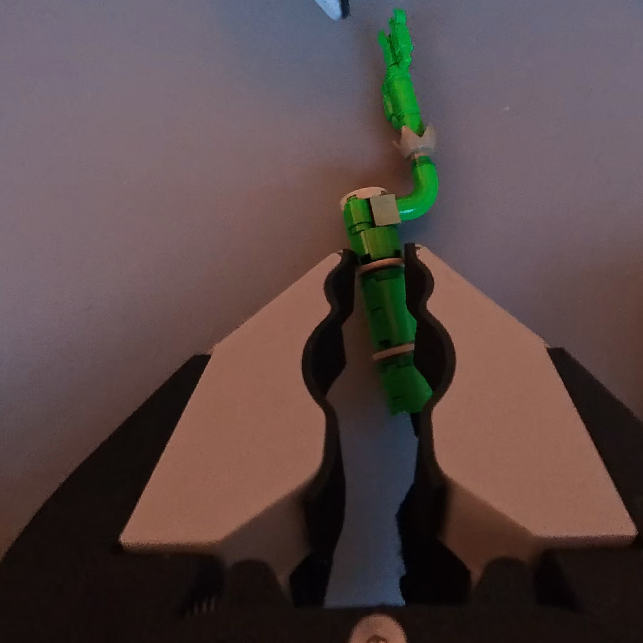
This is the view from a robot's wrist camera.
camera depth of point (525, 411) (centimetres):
7.9
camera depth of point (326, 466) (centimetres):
7.5
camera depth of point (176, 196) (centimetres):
17.6
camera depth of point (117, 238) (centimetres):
17.6
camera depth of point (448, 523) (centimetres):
7.1
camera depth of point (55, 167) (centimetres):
18.2
